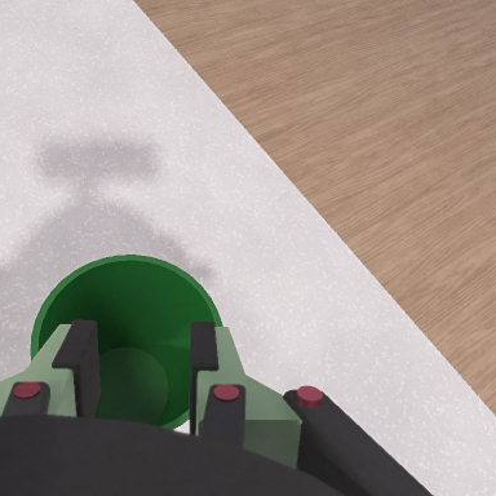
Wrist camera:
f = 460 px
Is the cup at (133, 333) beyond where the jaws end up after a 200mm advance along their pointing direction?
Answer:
No
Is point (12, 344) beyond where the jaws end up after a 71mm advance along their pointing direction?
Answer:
Yes
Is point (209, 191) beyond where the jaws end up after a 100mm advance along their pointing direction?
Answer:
Yes
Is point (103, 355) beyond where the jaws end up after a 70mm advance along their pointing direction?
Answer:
Yes
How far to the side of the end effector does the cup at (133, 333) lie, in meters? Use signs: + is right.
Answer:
-0.021
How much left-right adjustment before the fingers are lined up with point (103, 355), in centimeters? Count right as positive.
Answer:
-4.0
